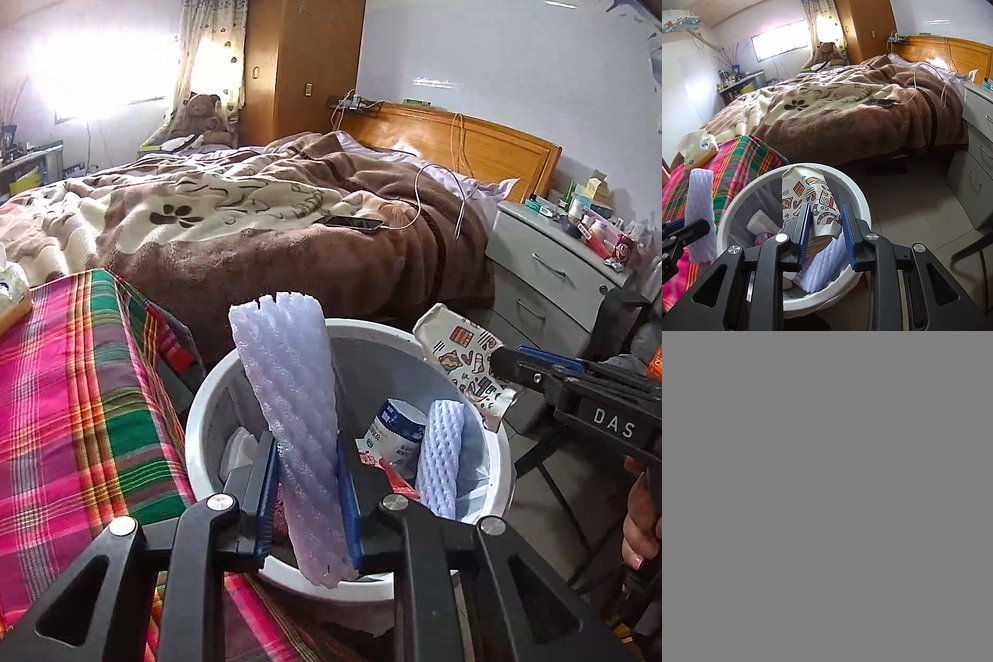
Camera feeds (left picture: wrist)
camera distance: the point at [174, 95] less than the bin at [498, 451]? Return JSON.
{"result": false}
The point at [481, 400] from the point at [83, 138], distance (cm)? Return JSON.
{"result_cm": 284.3}
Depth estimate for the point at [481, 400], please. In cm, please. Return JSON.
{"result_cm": 17.1}
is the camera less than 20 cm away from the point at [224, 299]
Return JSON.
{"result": false}
